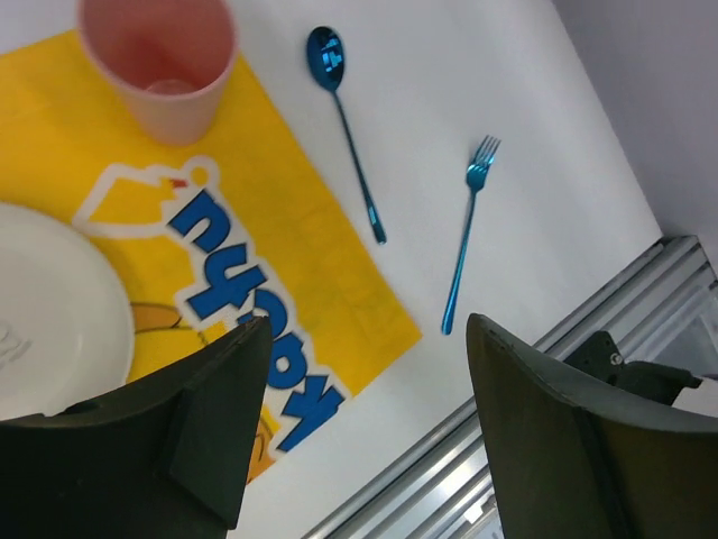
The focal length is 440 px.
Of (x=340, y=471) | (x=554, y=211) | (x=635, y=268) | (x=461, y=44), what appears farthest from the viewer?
(x=635, y=268)

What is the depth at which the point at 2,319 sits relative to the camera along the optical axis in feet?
1.047

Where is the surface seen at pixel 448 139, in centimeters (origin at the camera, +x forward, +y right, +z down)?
(46.9, 8.9, -14.0)

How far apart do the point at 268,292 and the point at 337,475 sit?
0.181 meters

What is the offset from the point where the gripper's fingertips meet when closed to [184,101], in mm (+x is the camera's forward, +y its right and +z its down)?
(115, -110, -121)

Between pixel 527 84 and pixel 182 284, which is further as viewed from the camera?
pixel 527 84

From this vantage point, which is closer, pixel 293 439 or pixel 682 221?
pixel 293 439

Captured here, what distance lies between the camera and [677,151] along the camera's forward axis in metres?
0.552

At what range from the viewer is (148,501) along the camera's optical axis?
6.9 centimetres

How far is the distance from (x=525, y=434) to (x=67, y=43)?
1.414 ft

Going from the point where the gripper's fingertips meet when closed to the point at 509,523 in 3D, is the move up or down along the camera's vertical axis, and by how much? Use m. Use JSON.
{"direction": "down", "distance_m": 0.042}

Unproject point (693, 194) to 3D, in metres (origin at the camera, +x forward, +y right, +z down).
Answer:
(0.567, 0.431, -0.099)

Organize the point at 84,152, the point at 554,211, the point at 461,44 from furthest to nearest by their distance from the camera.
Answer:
the point at 554,211 → the point at 461,44 → the point at 84,152

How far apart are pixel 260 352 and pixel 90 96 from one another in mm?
331

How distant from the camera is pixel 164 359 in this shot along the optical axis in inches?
14.05

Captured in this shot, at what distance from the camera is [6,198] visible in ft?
1.070

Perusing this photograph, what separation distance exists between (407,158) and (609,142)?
0.958ft

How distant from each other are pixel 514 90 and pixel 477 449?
40.3 centimetres

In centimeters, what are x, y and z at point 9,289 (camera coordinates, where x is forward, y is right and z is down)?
(32.1, -26.3, 1.4)

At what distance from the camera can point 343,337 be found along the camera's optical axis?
0.411 metres

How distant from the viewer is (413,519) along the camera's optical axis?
42.7cm

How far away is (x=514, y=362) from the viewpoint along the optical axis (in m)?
0.101

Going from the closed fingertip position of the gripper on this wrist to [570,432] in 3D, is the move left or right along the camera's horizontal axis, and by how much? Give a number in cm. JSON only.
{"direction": "right", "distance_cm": 3.3}

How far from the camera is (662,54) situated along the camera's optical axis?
0.509 m

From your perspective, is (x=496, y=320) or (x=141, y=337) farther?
(x=496, y=320)

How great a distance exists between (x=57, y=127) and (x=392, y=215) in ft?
0.959

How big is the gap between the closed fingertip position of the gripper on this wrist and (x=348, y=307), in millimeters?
266
